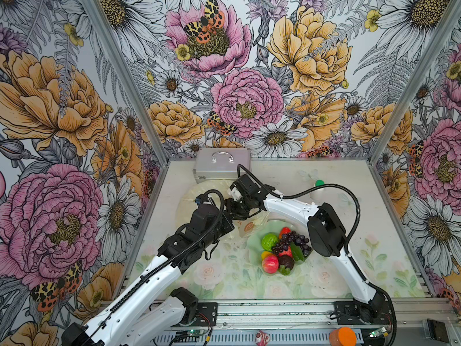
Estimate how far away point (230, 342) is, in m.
0.70
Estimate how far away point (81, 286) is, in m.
0.69
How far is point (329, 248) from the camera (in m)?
0.59
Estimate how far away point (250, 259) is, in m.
0.83
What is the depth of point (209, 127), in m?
1.13
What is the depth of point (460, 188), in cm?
74.2
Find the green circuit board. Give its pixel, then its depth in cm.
(382, 331), 72.0 cm
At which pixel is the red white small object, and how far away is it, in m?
(262, 339), 0.668 m
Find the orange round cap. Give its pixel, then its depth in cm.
(345, 336), 62.5 cm
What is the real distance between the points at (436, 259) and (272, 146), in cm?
87.3
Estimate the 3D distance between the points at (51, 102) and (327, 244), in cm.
84.0
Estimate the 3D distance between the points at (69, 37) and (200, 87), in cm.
44.0
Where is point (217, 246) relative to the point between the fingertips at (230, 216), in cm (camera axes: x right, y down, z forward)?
-2.3, 6.9, -12.0
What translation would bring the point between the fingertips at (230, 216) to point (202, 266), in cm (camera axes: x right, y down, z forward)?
-12.0, 21.0, 7.8
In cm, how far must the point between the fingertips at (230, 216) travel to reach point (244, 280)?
25.9
